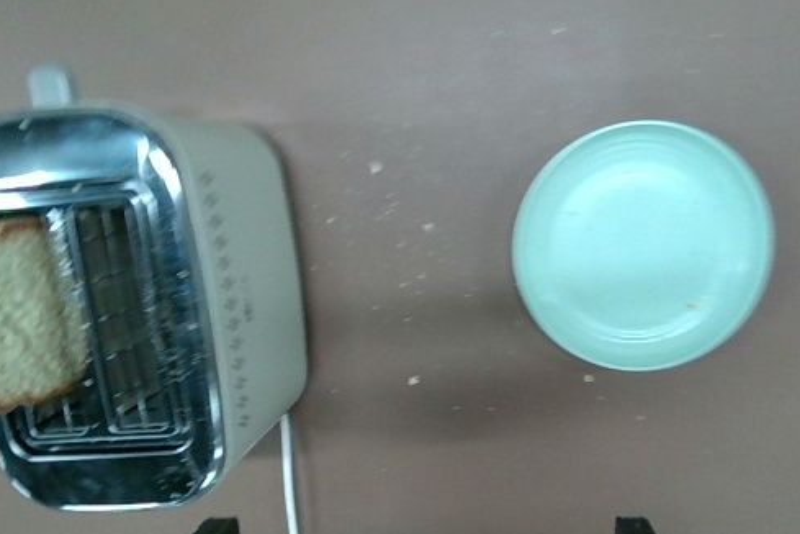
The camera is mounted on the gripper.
**Question:** Would pushing the toaster toward the gripper mean moving it rightward in the camera's view?
**Answer:** yes

**Question:** If the robot's leftward approach in the camera view was meant to end in line with the toaster, which error did it make, stopped short or overshot?
**Answer:** stopped short

**Question:** Which half of a mirrored copy of this photo contains the mint-green plate located at (x=645, y=238), left or right?
**Answer:** left

